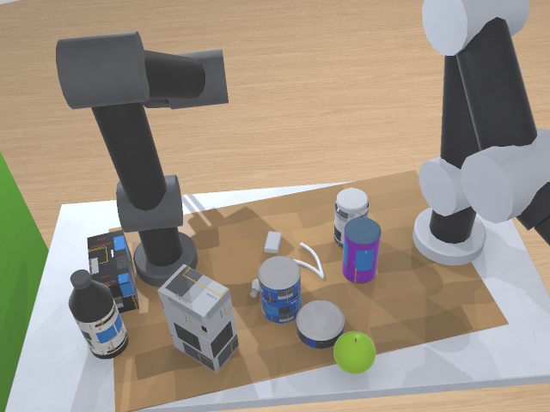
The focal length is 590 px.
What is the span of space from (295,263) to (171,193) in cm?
24.6

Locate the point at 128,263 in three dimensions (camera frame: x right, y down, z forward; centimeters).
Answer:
(-27.4, 10.7, 109.7)

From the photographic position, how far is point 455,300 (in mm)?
1082

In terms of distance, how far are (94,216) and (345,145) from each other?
1631 mm

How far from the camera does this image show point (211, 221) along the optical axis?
49.39 inches

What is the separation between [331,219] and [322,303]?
0.804 ft

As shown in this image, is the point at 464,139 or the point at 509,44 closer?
the point at 509,44

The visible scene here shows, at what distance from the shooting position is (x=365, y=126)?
2.808 m

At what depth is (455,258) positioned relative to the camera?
1.121 metres

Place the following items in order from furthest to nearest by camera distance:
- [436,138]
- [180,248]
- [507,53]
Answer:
[436,138], [180,248], [507,53]

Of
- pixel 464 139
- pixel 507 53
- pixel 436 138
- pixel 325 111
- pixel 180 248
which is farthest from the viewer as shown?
pixel 325 111

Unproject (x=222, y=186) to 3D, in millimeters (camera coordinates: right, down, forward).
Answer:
(-230, -84, 2556)

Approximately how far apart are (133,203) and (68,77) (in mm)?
299

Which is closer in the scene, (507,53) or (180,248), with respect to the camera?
(507,53)

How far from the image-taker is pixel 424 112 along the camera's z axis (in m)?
2.863

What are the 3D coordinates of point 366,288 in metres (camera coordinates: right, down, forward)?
(0.173, 0.157, 1.111)

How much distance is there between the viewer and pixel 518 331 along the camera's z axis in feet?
3.383

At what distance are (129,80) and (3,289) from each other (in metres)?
0.641

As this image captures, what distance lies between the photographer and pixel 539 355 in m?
0.996

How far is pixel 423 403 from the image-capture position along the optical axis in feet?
5.952

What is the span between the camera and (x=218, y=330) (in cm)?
94.3

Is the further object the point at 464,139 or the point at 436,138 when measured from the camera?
the point at 436,138

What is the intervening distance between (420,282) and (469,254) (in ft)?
0.356
